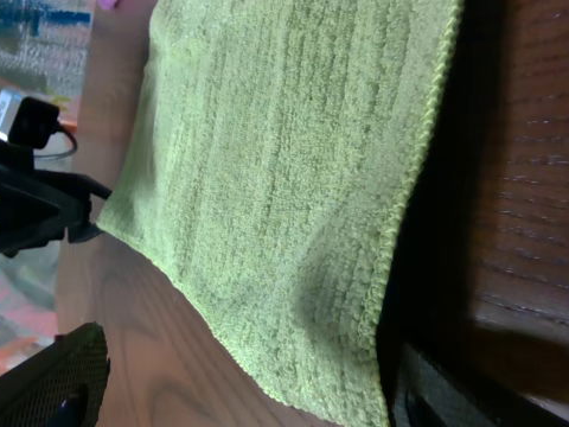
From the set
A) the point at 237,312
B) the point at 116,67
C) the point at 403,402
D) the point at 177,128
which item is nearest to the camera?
the point at 403,402

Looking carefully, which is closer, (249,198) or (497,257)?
(497,257)

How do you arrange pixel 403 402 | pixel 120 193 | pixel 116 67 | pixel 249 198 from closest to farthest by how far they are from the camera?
pixel 403 402, pixel 249 198, pixel 120 193, pixel 116 67

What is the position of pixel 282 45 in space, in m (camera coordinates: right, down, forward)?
(-0.001, -0.065, 0.150)

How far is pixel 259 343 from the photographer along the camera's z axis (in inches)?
4.49

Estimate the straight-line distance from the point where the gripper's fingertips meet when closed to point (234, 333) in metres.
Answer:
0.040

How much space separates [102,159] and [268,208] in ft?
1.390

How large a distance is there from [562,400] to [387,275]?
0.116 feet

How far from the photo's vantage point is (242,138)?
0.171 m

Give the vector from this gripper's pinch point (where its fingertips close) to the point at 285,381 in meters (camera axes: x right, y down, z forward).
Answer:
(0.010, 0.012, 0.012)

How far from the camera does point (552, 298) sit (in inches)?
2.97

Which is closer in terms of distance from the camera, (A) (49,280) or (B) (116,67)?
(B) (116,67)

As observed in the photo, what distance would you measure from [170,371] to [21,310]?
1156 mm

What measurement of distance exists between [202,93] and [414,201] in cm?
15.2

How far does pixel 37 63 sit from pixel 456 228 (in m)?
1.255

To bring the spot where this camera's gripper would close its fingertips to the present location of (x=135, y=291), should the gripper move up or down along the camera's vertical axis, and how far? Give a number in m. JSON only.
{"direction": "down", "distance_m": 0.027}

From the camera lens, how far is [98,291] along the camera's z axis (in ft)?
1.369

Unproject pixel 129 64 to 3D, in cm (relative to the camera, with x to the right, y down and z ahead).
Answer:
(-17.3, -16.6, 41.1)

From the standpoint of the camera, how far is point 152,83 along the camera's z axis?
30.2 centimetres

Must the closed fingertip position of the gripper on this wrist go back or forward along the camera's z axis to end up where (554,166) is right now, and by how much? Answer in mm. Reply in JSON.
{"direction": "back", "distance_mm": 17}

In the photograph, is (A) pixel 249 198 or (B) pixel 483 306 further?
(A) pixel 249 198

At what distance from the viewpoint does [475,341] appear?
0.085m

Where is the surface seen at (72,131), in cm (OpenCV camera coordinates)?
(-63.7, -24.9, 109.4)

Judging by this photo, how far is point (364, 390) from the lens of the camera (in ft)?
0.291

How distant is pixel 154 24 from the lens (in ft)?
0.992

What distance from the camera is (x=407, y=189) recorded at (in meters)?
0.084

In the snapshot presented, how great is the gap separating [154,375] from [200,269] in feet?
0.331
